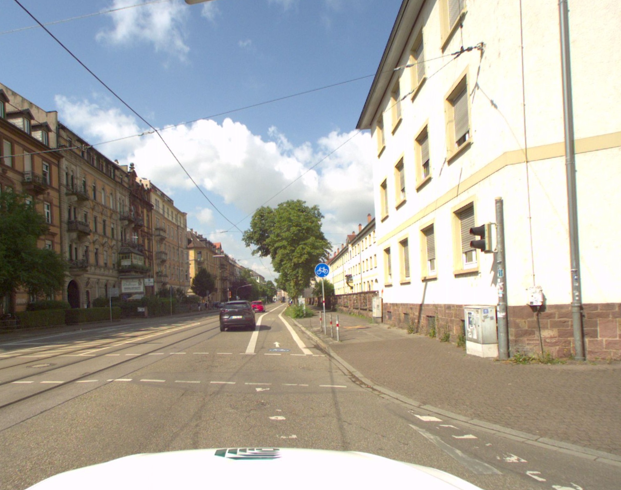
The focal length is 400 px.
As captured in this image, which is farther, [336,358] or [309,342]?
[309,342]

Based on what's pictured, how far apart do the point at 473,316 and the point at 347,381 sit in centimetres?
359

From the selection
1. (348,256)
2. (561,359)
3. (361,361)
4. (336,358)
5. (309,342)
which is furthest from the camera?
(348,256)

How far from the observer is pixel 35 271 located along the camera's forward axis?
21.3 meters

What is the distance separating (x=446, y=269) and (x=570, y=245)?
387cm

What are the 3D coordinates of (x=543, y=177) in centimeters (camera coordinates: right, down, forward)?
(434, -121, 879)

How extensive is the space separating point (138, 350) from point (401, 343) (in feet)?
26.6

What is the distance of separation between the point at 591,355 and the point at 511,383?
2.36 m

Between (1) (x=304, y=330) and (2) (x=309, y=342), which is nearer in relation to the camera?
(2) (x=309, y=342)

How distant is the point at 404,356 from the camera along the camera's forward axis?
9.80 meters

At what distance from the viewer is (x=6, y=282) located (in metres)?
21.6

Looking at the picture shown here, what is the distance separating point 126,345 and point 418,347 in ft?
32.8

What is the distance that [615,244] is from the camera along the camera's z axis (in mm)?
8367

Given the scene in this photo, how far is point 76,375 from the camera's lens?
7557mm

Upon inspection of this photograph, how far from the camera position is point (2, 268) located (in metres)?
19.7

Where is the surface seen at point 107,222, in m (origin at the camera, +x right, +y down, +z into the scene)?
(-24.55, -2.86, 44.97)

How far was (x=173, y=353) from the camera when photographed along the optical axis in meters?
10.9

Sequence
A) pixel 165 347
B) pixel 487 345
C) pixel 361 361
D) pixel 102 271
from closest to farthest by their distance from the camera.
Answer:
pixel 487 345 → pixel 361 361 → pixel 165 347 → pixel 102 271

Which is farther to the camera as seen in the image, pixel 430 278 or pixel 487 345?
pixel 430 278

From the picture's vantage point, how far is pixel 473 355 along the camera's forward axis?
902cm

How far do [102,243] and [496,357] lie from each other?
146ft

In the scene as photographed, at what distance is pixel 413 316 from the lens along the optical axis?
14.8 metres

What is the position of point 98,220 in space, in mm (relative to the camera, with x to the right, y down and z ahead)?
(-24442, -2998, 42816)
